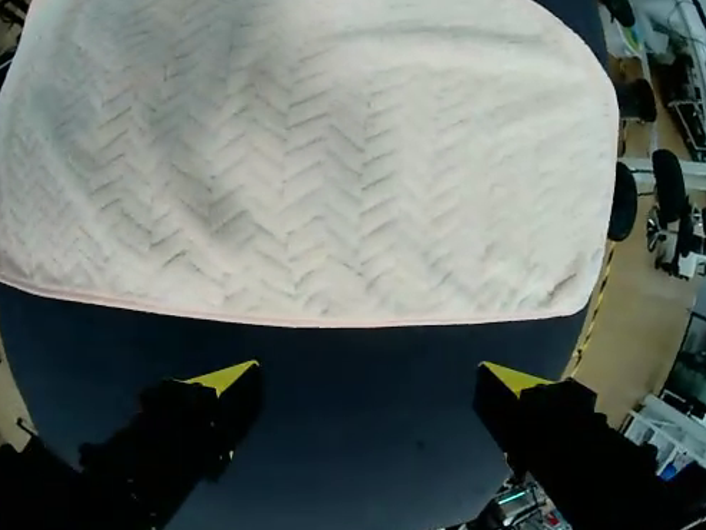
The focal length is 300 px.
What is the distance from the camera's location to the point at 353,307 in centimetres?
20.8

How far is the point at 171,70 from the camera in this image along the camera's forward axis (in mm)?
148

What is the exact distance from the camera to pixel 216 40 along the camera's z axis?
150 mm

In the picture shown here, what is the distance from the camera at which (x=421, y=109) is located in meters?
0.189

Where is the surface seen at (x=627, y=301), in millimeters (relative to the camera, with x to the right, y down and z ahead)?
(1800, 242, 1357)

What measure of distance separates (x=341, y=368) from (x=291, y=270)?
3.45 inches

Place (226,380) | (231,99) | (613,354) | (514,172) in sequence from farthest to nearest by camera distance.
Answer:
(613,354) > (514,172) > (231,99) > (226,380)

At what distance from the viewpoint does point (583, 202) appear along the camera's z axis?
0.779 ft

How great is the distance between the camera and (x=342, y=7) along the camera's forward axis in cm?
16.1

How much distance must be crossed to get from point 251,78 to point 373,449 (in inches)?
12.69

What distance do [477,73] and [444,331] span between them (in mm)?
213

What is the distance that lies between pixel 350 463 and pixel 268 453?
80mm

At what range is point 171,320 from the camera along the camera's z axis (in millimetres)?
189

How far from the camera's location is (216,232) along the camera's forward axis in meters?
0.179

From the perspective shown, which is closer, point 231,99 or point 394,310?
point 231,99

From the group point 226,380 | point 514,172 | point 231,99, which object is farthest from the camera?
point 514,172

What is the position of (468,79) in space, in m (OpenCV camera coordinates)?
(0.088, -0.145, 0.189)

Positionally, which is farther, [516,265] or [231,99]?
[516,265]

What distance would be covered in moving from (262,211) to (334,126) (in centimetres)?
7.1

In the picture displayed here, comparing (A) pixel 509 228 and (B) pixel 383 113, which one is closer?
(B) pixel 383 113

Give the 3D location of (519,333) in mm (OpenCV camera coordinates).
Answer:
(160, 66, 255)

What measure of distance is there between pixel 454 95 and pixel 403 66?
0.044 m

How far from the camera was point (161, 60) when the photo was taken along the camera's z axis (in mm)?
144
